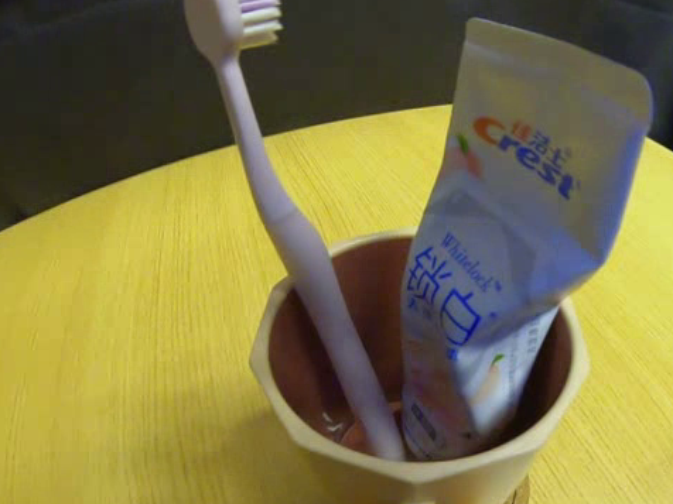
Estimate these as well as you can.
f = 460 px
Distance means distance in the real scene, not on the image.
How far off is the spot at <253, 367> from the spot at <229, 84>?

7.8 cm

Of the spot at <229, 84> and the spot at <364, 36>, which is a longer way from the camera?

the spot at <364, 36>

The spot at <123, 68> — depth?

38.3 cm

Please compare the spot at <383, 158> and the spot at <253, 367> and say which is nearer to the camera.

the spot at <253, 367>

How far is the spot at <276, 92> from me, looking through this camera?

46.9 cm

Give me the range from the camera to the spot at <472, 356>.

8.9 cm

